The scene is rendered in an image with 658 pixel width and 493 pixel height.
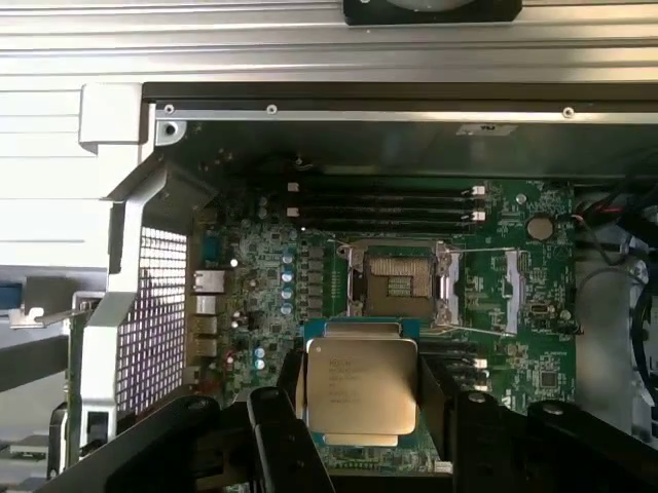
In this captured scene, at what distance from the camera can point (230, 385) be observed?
13.26 inches

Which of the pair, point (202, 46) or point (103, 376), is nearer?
point (103, 376)

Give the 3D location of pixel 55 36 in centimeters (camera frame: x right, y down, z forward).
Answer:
(-26.3, -20.7, 38.5)

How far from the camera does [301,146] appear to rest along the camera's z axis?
10.12 inches

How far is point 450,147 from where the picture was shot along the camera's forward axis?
0.254 metres

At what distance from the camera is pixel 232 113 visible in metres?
0.196

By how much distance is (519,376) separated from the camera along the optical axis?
0.328m

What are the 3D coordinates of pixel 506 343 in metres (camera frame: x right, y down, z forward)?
(0.146, 0.076, 0.330)

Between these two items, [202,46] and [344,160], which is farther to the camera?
[202,46]

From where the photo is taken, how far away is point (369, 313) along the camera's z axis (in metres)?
0.335

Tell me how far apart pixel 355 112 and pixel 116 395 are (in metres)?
0.176

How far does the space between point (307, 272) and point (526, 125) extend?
0.648 feet

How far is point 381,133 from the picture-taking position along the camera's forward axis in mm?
218

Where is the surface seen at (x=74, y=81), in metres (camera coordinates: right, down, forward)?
(-0.241, -0.161, 0.380)

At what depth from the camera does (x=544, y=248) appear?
1.097 ft

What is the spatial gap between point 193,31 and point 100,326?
1.007 ft

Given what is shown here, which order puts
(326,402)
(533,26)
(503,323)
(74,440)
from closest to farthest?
(326,402)
(74,440)
(503,323)
(533,26)

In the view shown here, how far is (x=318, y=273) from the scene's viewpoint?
33.6cm

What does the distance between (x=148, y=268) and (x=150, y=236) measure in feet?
0.062

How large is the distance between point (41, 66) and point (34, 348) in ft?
0.874

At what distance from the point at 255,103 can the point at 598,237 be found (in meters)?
0.301

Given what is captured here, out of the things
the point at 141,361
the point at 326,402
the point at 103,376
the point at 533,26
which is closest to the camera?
the point at 326,402

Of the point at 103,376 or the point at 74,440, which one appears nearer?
the point at 103,376
